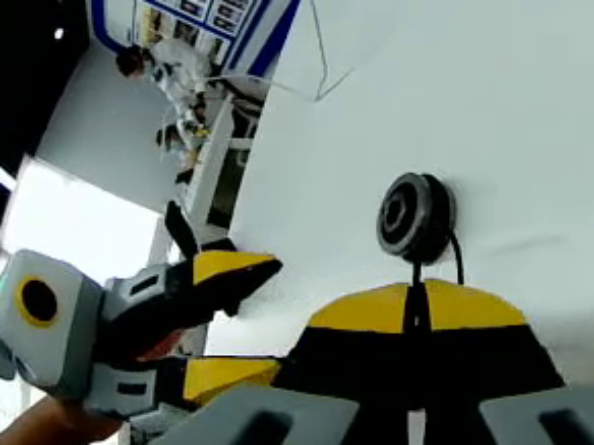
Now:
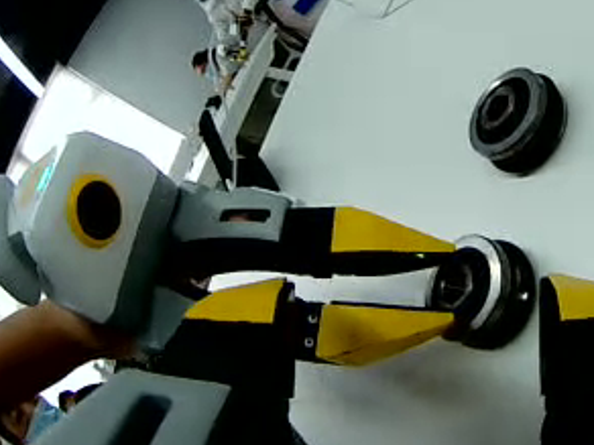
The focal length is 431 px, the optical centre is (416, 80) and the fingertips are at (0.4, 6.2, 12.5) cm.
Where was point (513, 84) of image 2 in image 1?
[404, 189]
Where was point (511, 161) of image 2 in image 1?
[410, 257]
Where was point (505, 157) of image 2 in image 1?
[403, 255]
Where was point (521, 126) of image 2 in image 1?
[413, 227]
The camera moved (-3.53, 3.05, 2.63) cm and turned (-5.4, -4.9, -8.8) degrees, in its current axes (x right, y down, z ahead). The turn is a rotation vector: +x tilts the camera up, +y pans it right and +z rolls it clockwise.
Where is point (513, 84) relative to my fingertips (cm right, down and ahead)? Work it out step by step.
Match in image 1: (404, 189)
Lens distortion: small
Corrected for the turn = (404, 189) rotated by (5.4, 4.9, 8.8) degrees = (427, 147)
Shift in x = 427 - 513 = -86 px
Pixels from centre = 427 - 416 = 11 px
Depth = (focal length * move right - pixels from centre * move ahead) / shift = (431 * (-3.53) - 11 * 2.63) / (-86) = (-1521.43 - 28.93) / (-86) = -1550.36 / (-86) = 18.0 cm
Right of the camera = (x - centre x) * depth / focal length = (513 - 416) * 18.0 / 431 = 4.1 cm
Down from the camera = (y - centre y) * depth / focal length = (84 - 80) * 18.0 / 431 = 0.2 cm
From the fingertips = (right, down, depth) - fingertips = (4.1, 0.2, 18.0) - (0.4, 6.2, 12.5) = (3.7, -6.0, 5.5) cm
Would the fingertips close on that exact spot? no
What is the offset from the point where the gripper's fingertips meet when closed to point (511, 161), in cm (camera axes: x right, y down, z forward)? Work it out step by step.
Match in image 1: (410, 257)
Lens distortion: small
Corrected for the turn = (410, 257) rotated by (5.4, 4.9, 8.8) degrees = (423, 211)
Shift in x = 423 - 511 = -88 px
Pixels from centre = 423 - 416 = 7 px
Depth = (focal length * move right - pixels from centre * move ahead) / shift = (431 * (-3.53) - 7 * 2.63) / (-88) = (-1521.43 - 18.41) / (-88) = -1539.84 / (-88) = 17.5 cm
Right of the camera ≈ 4.0 cm
Down from the camera ≈ 3.4 cm
From the fingertips = (right, down, depth) - fingertips = (4.0, 3.4, 17.5) - (0.4, 6.2, 12.5) = (3.6, -2.8, 5.0) cm
Would the fingertips close on that exact spot? no
